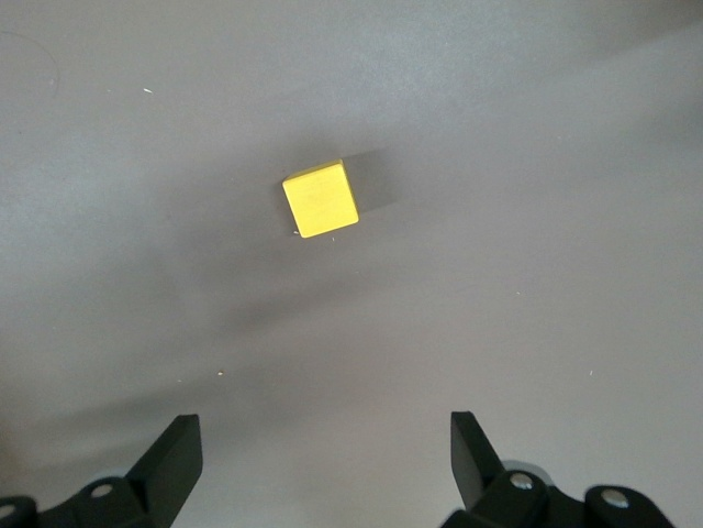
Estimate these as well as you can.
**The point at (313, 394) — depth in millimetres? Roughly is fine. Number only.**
457

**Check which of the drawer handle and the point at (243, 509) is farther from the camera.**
Not in view

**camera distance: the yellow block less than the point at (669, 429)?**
Yes

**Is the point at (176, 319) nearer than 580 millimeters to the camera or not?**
Yes

